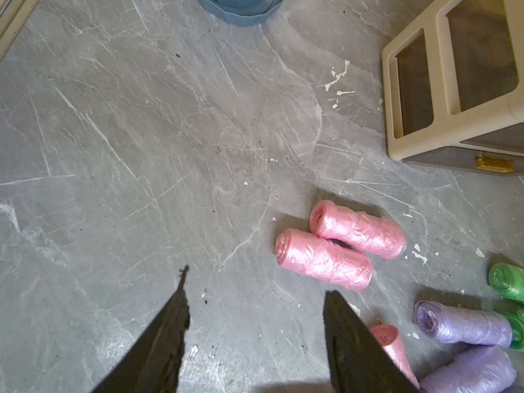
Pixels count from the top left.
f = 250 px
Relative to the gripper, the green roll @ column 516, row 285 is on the right.
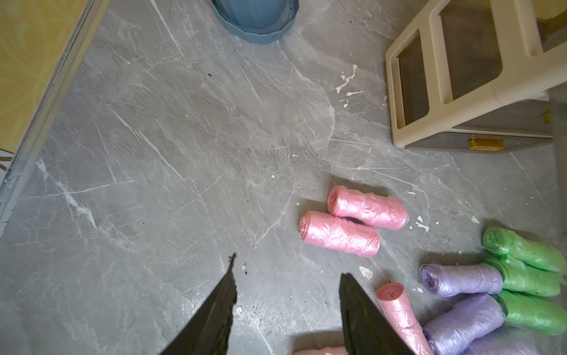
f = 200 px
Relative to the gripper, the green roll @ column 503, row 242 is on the right.
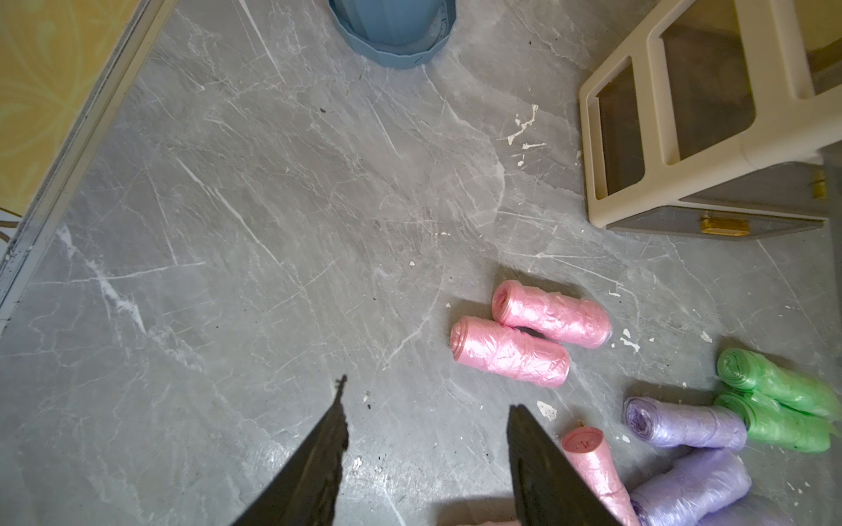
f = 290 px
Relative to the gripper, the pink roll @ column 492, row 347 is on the right.
